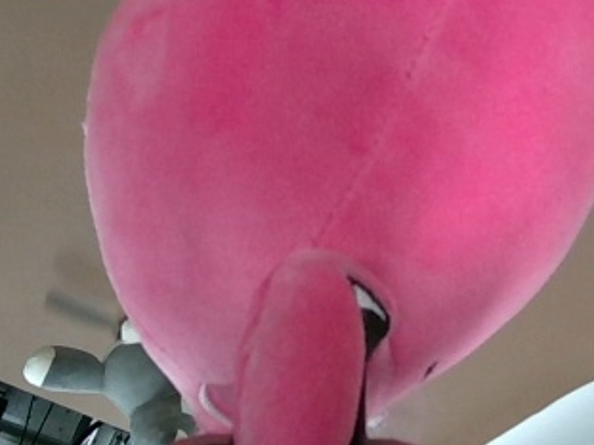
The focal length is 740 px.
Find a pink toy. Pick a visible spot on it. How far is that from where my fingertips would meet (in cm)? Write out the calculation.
Where the fingertips would meet: pixel (308, 442), depth ≈ 16.4 cm
Pink toy: pixel (360, 79), depth ≈ 13.7 cm
Forward = object depth - fingertip depth = 13.7 - 16.4 = -2.7 cm
Right of the fingertips ≈ 1.1 cm
Down from the fingertips ≈ -7.8 cm
Straight-line distance = sqrt(forward^2 + right^2 + down^2) = sqrt((-2.7)^2 + 1.1^2 + (-7.8)^2) = 8.3 cm
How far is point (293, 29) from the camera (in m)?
0.140
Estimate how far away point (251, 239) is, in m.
0.128
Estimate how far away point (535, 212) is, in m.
0.147
